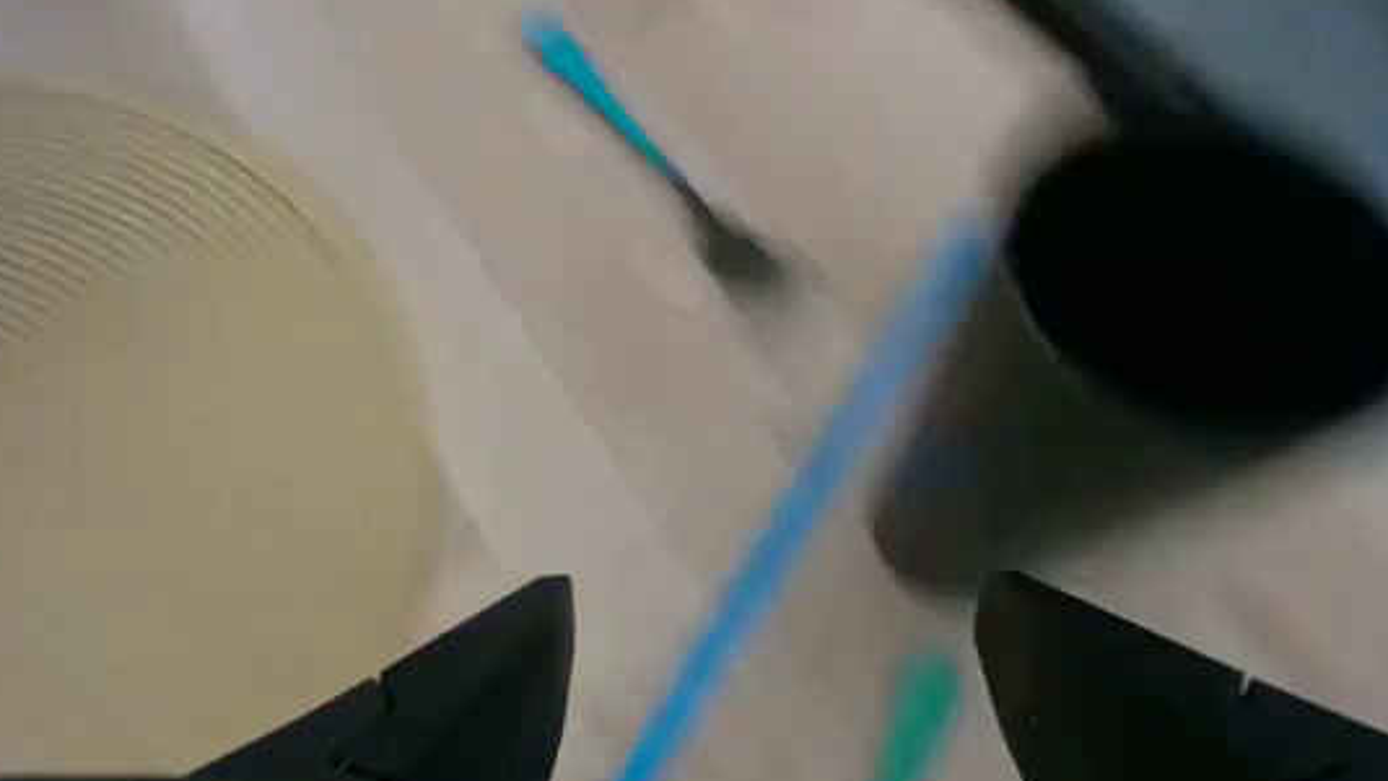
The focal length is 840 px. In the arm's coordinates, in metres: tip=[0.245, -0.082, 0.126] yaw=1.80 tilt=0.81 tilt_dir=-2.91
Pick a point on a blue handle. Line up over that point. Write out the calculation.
Blue handle: pixel (551, 42)
Going straight down, the gripper lands at: (732, 740)
Offset right in the picture ≈ -0.067 m
Offset up in the picture ≈ 0.265 m
Picture right, in the arm's axes = (cos(yaw), sin(yaw)) = (cos(1.80), sin(1.80)) = (-0.227, 0.974)
Picture up, in the arm's axes = (-sin(yaw), cos(yaw)) = (-0.974, -0.227)
Move = offset right · picture right + offset up · picture up = -0.067 · (-0.227, 0.974) + 0.265 · (-0.974, -0.227) = (-0.243, -0.125) m
Target = tip + move = (0.245, -0.082) + (-0.243, -0.125) = (0.002, -0.207) m
Distance to move = √((-0.243)² + (-0.125)²) = 0.273 m
Lined up to begin with (within 0.02 m)? 0.273 ≥ 0.02, so no
